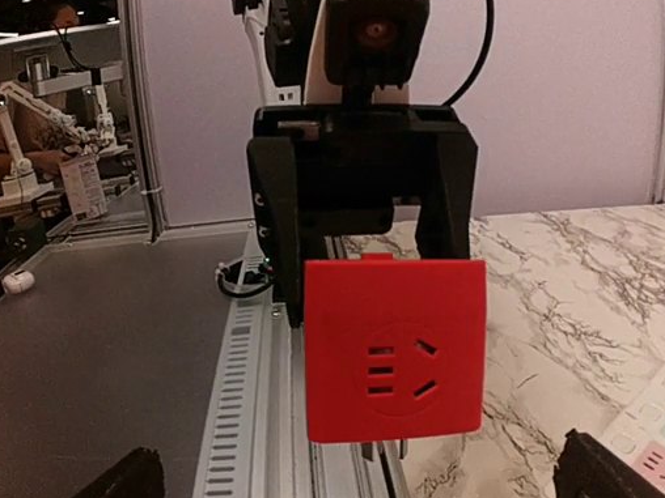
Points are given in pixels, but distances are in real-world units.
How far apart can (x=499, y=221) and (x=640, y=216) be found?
0.946 feet

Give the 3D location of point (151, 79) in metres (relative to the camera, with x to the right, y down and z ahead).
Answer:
(-0.301, -0.279, 0.670)

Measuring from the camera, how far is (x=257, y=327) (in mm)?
456

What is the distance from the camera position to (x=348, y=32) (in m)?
0.147

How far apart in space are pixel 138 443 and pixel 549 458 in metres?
0.301

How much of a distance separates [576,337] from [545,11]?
614 mm

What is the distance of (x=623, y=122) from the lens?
76.7cm

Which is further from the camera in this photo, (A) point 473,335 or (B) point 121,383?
(B) point 121,383

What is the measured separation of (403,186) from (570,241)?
0.494 m

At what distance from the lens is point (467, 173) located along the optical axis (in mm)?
189

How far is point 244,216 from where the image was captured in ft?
2.535

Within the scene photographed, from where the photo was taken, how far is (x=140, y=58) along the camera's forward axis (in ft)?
2.142

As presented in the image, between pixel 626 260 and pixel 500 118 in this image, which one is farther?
pixel 500 118

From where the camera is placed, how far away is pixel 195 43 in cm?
65.7

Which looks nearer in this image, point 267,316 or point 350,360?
point 350,360

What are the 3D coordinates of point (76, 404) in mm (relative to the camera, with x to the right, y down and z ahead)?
(-229, 138, 343)

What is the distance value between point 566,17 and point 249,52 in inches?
22.70

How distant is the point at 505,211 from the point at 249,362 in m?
0.607

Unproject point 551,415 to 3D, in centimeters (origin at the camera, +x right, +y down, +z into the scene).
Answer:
(16.7, 12.7, 30.1)

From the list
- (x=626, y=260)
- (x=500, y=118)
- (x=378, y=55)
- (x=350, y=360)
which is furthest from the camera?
(x=500, y=118)

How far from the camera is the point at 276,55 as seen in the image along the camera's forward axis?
0.300 meters

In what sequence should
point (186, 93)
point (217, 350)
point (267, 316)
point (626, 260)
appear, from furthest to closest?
point (186, 93) → point (626, 260) → point (267, 316) → point (217, 350)

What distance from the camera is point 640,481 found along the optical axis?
0.214ft
